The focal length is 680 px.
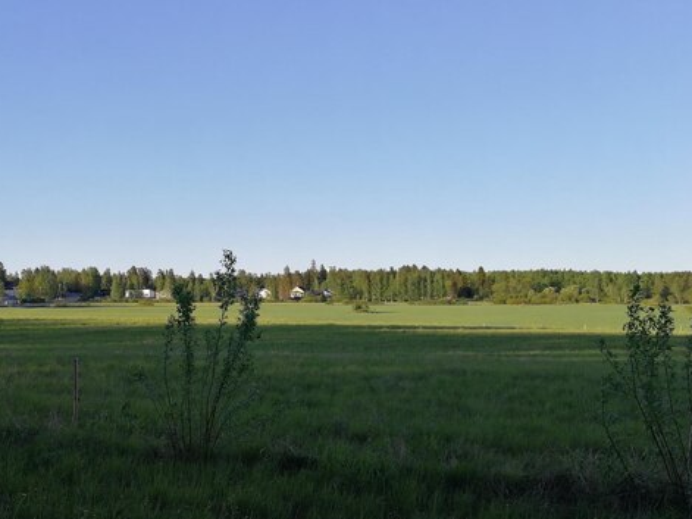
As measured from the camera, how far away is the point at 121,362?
23.4 meters

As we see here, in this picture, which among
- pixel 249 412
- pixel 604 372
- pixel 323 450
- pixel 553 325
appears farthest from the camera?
pixel 553 325

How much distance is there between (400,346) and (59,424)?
112 ft

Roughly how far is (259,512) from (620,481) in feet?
12.1

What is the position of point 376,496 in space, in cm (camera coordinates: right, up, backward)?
(28, -216, -624)

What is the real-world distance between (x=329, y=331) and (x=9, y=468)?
56.1 metres

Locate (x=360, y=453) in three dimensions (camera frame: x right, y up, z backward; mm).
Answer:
(171, -2300, -8092)

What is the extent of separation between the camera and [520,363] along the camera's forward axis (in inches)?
1080

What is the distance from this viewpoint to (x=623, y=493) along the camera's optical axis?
22.3 ft

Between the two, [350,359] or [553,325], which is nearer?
[350,359]

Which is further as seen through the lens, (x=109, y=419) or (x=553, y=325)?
(x=553, y=325)

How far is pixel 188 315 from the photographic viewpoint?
7431mm

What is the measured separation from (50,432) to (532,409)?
10.1 m

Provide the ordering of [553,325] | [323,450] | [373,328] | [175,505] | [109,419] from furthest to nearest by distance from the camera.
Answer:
[553,325]
[373,328]
[109,419]
[323,450]
[175,505]

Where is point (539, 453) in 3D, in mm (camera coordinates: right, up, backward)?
(2706, -2717, -9695)

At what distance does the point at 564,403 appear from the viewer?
15.8 m

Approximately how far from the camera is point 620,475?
6962mm

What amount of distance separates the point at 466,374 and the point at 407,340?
1093 inches

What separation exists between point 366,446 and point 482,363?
59.4 feet

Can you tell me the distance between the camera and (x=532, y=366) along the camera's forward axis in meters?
25.4

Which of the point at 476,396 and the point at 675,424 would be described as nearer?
the point at 675,424

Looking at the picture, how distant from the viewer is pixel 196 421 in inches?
331

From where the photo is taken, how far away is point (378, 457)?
25.5 feet
